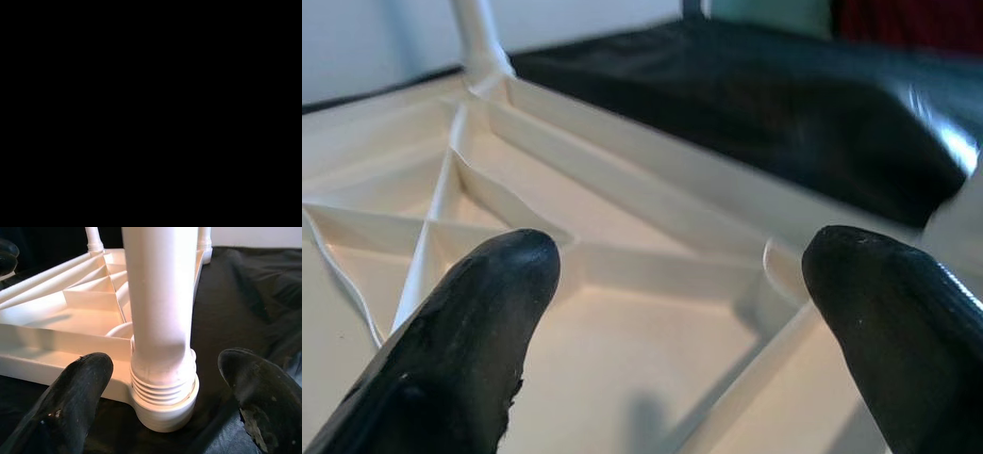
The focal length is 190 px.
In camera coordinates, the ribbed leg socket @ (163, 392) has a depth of 11 cm.
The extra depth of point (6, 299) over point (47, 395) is 17 cm.
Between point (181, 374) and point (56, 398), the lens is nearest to point (56, 398).
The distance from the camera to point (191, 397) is 12 cm.
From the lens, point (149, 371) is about 11 cm away.
